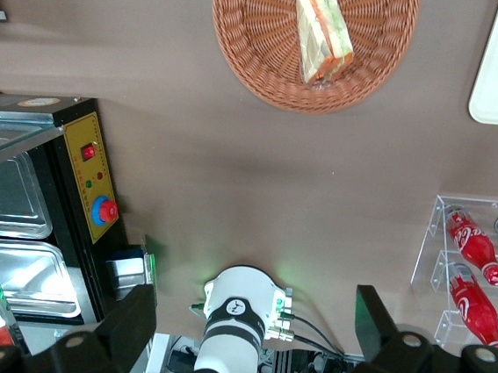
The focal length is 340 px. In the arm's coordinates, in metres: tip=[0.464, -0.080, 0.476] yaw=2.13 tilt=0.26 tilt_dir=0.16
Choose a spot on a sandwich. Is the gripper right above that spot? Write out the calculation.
Sandwich: pixel (327, 49)
Spot straight below the gripper: (300, 110)
Gap right in the image ≈ 0.038 m
Gap up in the image ≈ 0.094 m
Image right, in the arm's axes = (cos(yaw), sin(yaw)) = (cos(2.13), sin(2.13)) = (-0.531, 0.848)
Image up, in the arm's axes = (-sin(yaw), cos(yaw)) = (-0.848, -0.531)
Move = gap right · image right + gap up · image up = 0.038 · (-0.531, 0.848) + 0.094 · (-0.848, -0.531) = (-0.100, -0.018) m
Goal = tip + move = (0.464, -0.080) + (-0.100, -0.018) = (0.364, -0.098) m
Length of the move = √((-0.100)² + (-0.018)²) = 0.102 m
Lined up (within 0.02 m)? 0.102 ≥ 0.02, so no
